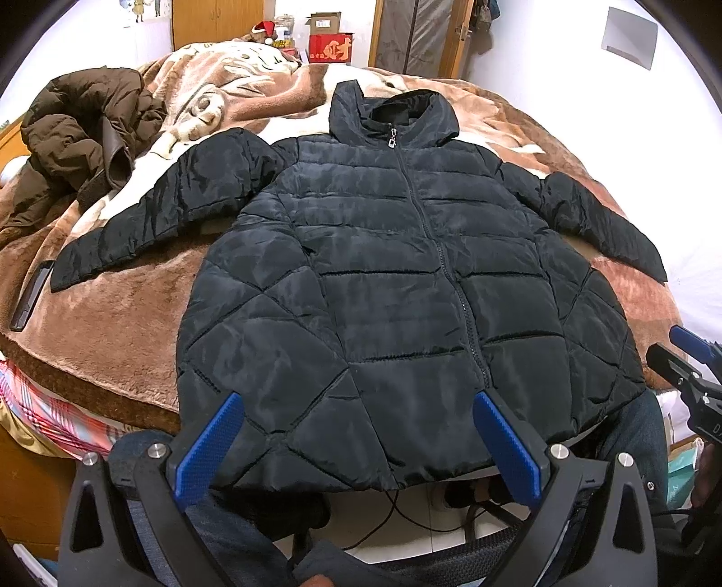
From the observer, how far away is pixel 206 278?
0.732 ft

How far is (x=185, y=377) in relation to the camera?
168 millimetres

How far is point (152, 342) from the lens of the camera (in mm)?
221

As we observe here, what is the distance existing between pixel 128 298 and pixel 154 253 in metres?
0.085

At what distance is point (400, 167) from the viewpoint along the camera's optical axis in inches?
15.73

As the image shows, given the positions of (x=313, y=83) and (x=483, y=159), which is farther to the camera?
(x=313, y=83)

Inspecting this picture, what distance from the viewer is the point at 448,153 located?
0.422m

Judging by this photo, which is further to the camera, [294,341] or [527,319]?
[527,319]

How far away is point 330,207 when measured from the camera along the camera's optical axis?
320 mm

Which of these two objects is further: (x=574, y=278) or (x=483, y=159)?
(x=483, y=159)

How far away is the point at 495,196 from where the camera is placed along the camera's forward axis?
38.2cm

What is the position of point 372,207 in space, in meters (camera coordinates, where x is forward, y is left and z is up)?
(0.331, -0.019, 0.129)

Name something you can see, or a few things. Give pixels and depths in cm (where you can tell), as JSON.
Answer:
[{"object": "brown plush blanket", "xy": [113, 316]}, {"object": "crumpled brown coat", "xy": [85, 135]}, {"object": "dark phone", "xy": [32, 297]}, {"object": "black quilted hooded jacket", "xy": [384, 270], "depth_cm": 26.7}]

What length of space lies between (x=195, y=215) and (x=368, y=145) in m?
0.313

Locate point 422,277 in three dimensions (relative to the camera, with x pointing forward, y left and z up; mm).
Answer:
(267, -64, 33)

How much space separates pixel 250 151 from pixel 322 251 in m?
0.210

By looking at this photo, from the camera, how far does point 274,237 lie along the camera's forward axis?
10.58 inches

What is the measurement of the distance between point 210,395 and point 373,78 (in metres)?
0.874
